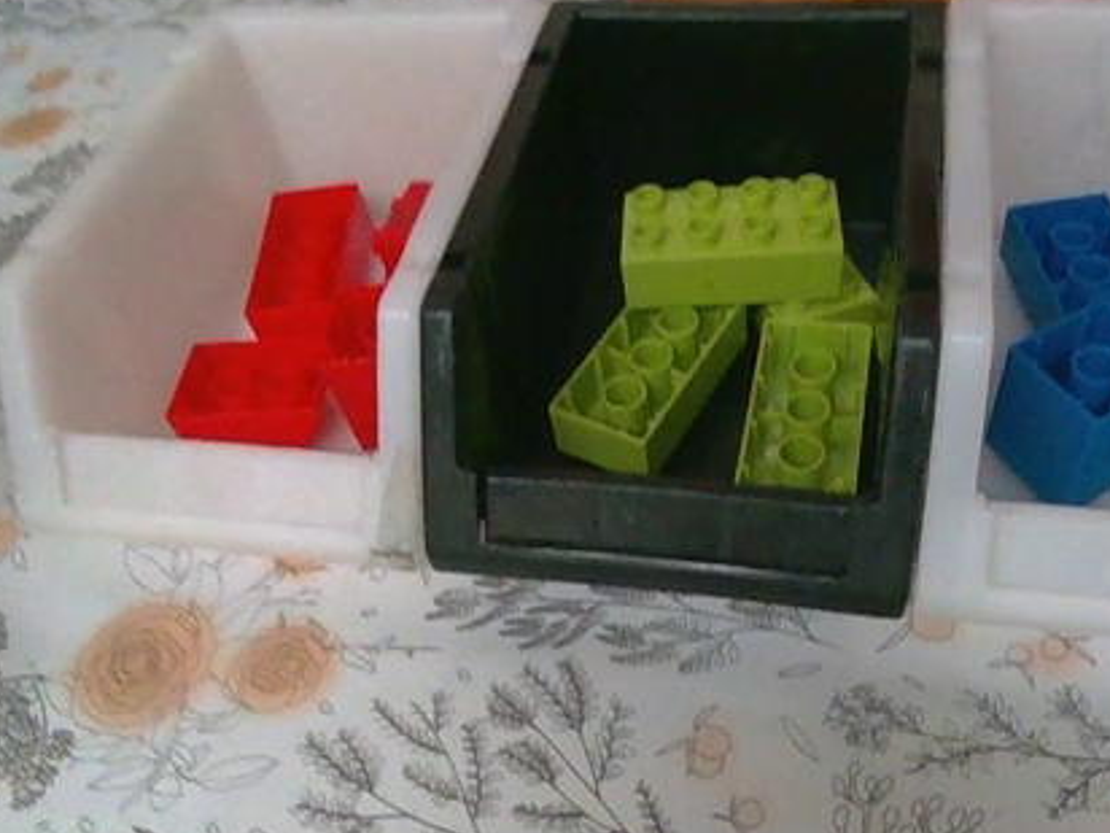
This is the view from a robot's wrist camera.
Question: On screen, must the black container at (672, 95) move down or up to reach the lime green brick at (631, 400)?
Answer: down

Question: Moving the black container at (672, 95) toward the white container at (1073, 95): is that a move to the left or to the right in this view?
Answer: right

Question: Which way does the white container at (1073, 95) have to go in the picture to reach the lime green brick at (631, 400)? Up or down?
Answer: down

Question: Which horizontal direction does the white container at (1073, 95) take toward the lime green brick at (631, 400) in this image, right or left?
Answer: left

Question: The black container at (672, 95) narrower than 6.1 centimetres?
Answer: nope

